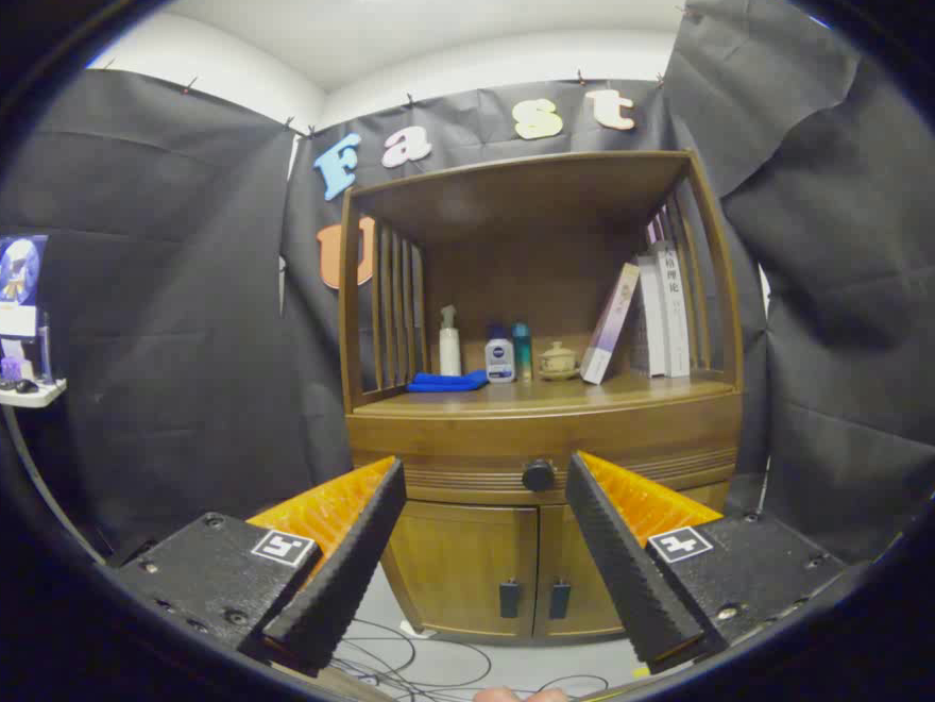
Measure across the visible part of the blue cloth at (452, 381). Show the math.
True size ~ 15.3 cm
Opposite edges: (408, 384), (486, 379)
Size in the image = sqrt((486 - 408)**2 + (384 - 379)**2) = 78 px
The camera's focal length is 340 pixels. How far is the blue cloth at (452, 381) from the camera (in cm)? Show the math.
Distance from the camera = focal length * true size / size in the image = 340 * 15.3 / 78 = 66.7 cm
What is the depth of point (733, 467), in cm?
32.5
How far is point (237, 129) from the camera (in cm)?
89.9
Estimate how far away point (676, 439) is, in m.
0.352
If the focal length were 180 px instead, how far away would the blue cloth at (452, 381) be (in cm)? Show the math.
Distance from the camera = focal length * true size / size in the image = 180 * 15.3 / 78 = 35.3 cm
